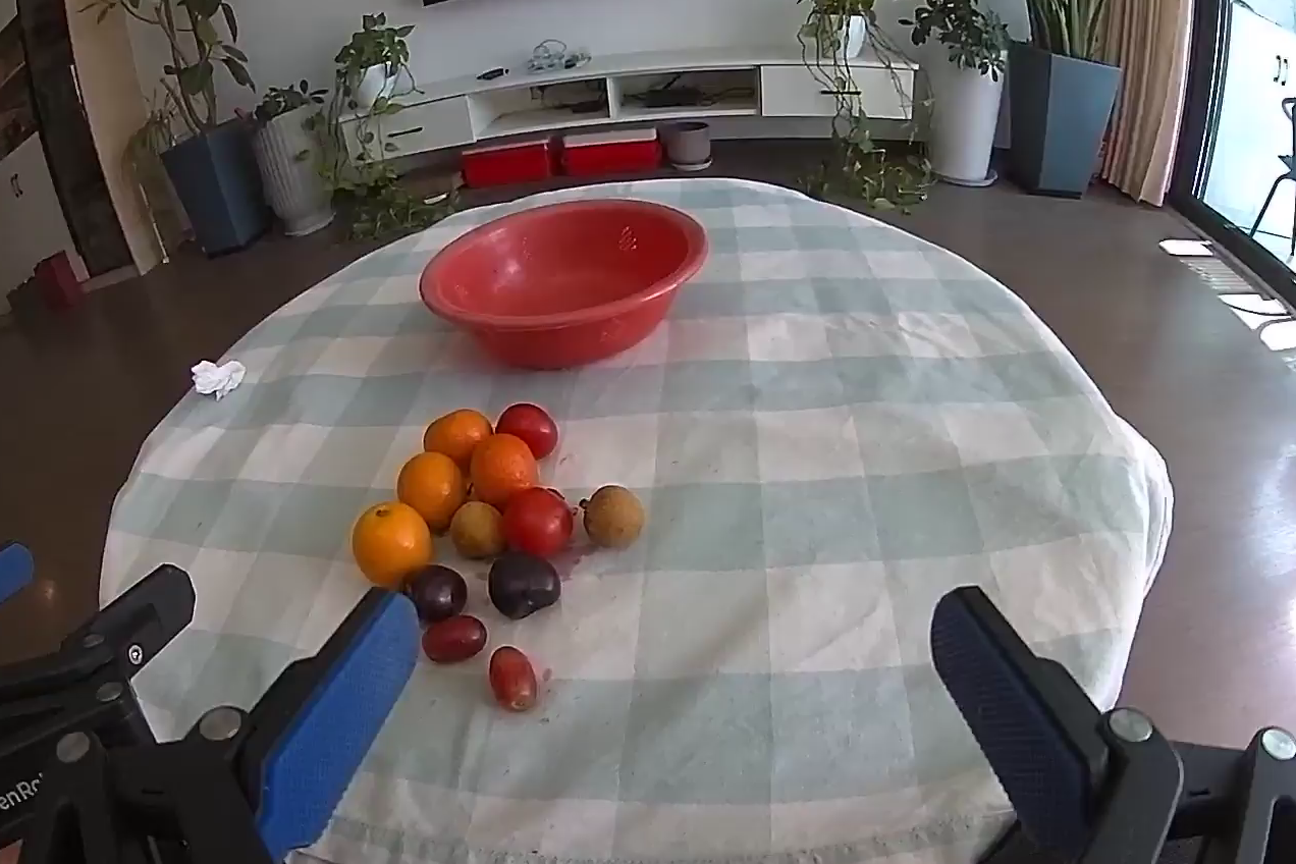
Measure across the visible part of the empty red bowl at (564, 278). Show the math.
Real span ≈ 17.6 cm
Edges: (437, 316), (707, 249)
Apparent span = sqrt((707 - 437)^2 + (316 - 249)^2) = 278 px
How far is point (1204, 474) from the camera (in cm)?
90.1
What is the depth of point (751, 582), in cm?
26.4
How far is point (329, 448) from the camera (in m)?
0.352
